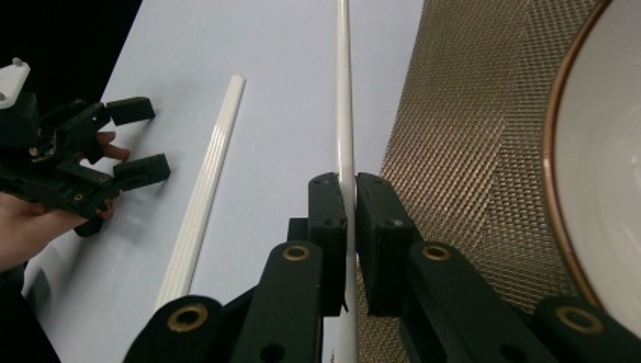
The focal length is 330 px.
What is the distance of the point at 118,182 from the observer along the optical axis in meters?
0.26

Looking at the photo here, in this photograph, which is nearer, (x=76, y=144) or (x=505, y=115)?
(x=505, y=115)

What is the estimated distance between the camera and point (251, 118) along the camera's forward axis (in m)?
0.24

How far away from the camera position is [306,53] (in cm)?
22.2

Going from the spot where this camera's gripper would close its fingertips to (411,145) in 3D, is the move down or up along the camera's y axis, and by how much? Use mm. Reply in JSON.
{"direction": "up", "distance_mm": 23}

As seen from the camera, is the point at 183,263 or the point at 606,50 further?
the point at 183,263

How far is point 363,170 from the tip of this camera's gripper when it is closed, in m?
0.06

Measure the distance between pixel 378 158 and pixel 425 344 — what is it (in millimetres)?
107

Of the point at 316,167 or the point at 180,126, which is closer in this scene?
the point at 316,167

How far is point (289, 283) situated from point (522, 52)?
137 millimetres

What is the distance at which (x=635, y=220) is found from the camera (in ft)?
0.21

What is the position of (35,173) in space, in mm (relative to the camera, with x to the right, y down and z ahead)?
(-215, -6, 247)

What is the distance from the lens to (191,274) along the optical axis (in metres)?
0.23

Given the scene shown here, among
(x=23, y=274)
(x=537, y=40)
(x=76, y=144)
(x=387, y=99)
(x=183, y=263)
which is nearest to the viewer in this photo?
(x=537, y=40)

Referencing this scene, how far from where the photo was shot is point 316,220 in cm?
7.8

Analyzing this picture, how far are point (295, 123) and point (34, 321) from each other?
1.318 feet

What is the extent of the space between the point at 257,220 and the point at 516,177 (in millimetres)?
140

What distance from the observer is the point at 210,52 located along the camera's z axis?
0.31m

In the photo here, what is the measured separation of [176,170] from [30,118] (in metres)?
0.10

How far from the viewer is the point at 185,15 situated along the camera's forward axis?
37.8 centimetres

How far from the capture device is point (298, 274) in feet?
0.21

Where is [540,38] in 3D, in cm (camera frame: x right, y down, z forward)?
(9.0, -5.8, 13.2)

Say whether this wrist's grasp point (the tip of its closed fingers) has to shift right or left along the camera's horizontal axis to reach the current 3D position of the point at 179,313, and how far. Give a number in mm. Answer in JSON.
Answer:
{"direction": "left", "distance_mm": 33}

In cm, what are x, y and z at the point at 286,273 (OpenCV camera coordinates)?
(-0.6, 1.8, 6.4)

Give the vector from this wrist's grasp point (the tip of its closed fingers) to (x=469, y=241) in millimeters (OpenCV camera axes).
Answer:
(49, 17, 13)

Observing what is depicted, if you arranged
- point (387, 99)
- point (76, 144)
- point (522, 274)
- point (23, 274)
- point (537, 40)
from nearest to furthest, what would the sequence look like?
point (522, 274), point (537, 40), point (387, 99), point (76, 144), point (23, 274)

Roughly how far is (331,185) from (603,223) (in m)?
0.06
